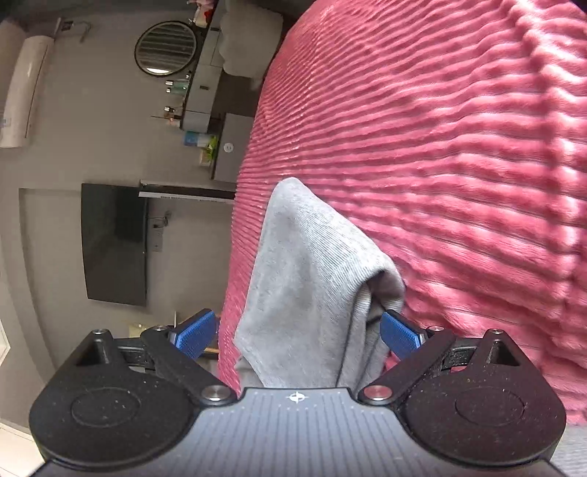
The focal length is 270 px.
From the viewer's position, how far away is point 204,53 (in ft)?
3.922

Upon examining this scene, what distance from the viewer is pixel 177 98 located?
4.975 ft

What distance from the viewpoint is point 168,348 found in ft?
0.254

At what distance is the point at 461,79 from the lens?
0.439ft

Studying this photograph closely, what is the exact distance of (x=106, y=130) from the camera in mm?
1480

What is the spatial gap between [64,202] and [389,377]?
94.14 inches

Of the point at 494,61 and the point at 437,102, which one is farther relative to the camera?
the point at 437,102

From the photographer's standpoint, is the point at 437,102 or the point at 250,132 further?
the point at 250,132

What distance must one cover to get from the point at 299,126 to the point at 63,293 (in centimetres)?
264.1

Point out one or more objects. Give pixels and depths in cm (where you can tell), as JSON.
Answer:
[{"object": "pink bedspread", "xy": [459, 165], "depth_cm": 14.1}, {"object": "dark TV", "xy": [114, 242], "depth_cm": 180.1}, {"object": "round mirror", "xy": [165, 48]}, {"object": "pants", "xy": [312, 279]}]

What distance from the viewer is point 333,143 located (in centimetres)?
30.2

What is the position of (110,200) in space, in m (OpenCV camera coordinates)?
(-1.348, -0.352, 1.665)

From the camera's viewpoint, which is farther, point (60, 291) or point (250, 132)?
point (60, 291)

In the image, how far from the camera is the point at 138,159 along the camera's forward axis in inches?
64.52

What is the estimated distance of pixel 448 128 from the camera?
0.149 m

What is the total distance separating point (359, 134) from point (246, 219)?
0.404 m

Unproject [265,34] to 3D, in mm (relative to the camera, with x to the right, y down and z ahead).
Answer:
(-149, -1068, 1072)

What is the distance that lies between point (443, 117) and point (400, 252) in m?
0.102
